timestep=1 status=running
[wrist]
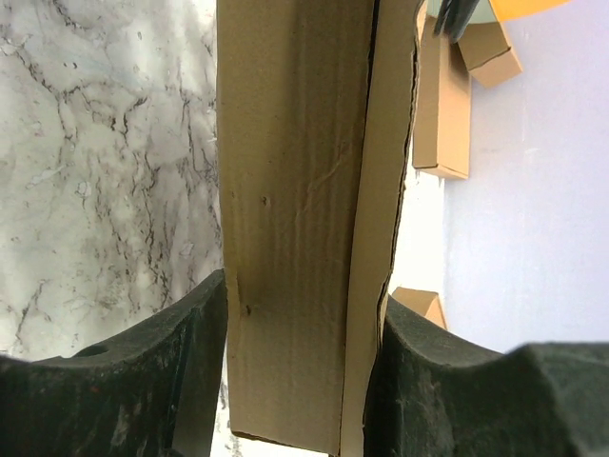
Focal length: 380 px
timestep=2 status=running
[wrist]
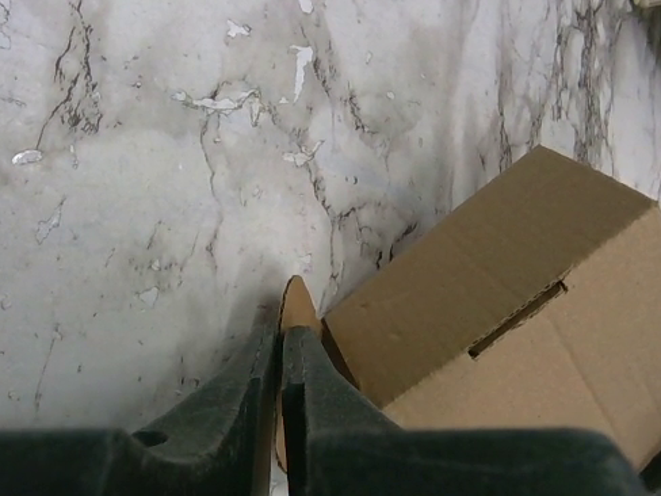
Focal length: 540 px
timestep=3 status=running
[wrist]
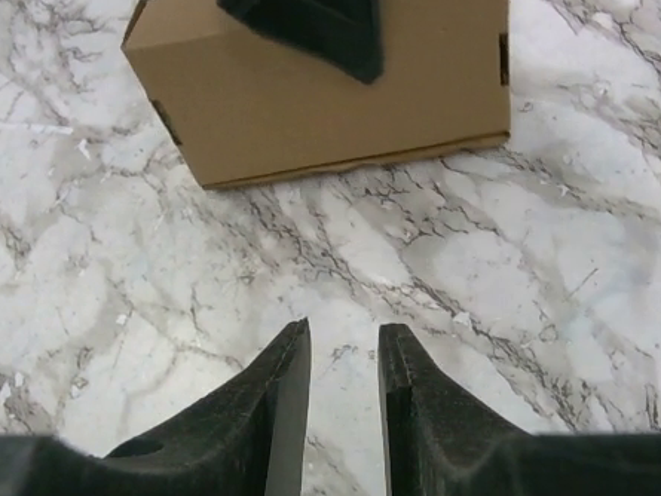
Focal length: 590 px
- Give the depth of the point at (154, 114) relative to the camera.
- 15.7 inches
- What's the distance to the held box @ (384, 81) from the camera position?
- 11.3 inches
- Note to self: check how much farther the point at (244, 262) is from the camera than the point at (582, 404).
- 2.8 inches
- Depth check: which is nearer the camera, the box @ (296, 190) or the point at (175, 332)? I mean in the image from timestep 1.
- the point at (175, 332)
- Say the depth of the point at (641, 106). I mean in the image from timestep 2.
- 15.8 inches
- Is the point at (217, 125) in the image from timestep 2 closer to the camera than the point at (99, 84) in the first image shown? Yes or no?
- yes
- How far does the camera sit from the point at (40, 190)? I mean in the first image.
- 6.9 inches
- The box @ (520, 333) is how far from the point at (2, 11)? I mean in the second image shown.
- 5.8 inches
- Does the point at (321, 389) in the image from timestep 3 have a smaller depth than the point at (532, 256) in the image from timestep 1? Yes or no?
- yes
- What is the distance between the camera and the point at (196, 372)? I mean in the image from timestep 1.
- 3.7 inches
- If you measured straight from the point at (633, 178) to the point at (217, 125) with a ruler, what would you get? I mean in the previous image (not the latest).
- 13.4 inches
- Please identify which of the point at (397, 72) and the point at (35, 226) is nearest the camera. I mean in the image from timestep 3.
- the point at (397, 72)
